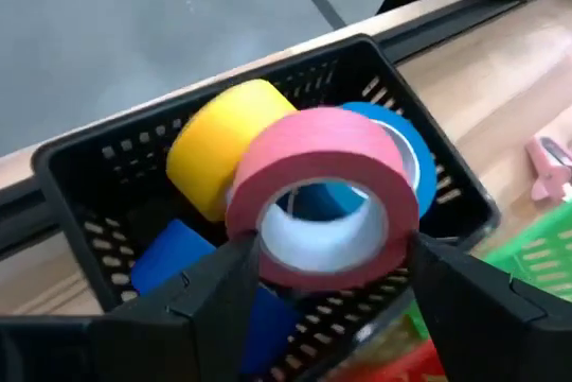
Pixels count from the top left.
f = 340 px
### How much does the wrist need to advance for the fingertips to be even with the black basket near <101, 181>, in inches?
Close to 1.2 in.

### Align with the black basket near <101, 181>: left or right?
Left, judging by the image.

